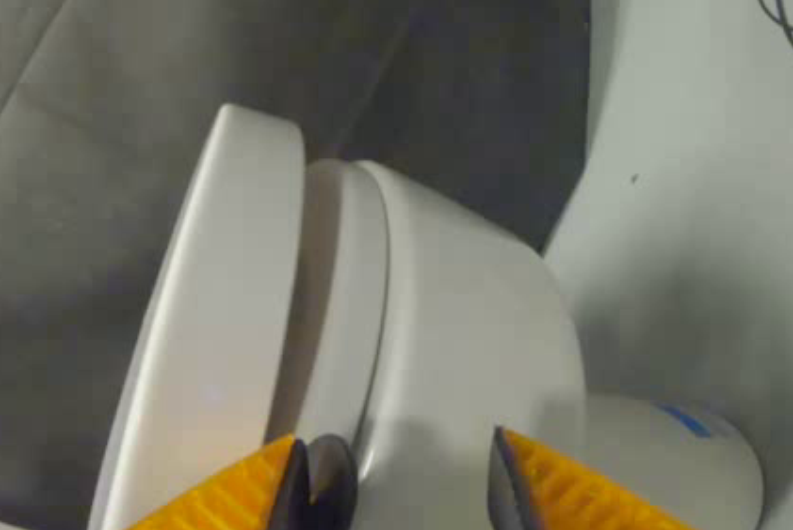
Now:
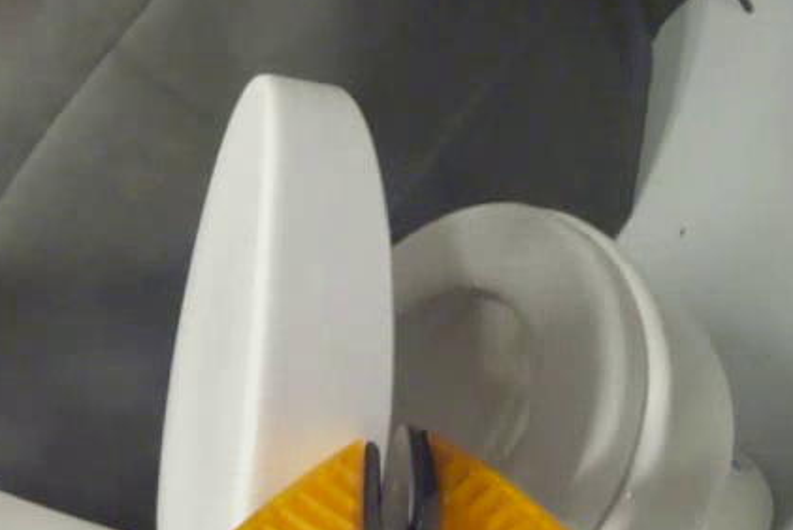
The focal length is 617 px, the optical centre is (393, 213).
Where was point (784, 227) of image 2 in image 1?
[738, 153]
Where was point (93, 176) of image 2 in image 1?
[20, 210]
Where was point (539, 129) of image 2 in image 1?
[459, 96]
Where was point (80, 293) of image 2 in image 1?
[31, 324]
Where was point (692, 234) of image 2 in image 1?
[644, 180]
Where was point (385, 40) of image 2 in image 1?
[262, 33]
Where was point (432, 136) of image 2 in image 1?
[334, 129]
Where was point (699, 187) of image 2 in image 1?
[647, 129]
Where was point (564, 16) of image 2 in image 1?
out of view
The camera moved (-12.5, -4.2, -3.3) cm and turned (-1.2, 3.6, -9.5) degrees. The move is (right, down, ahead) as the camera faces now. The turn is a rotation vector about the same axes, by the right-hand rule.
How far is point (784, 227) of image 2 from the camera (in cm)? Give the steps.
Same point in image 1: (738, 153)
Lens distortion: too large to triangulate
Depth by eye ≈ 59.8 cm
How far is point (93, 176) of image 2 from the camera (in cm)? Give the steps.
Same point in image 1: (20, 210)
Lens distortion: too large to triangulate
Depth by eye ≈ 60.9 cm
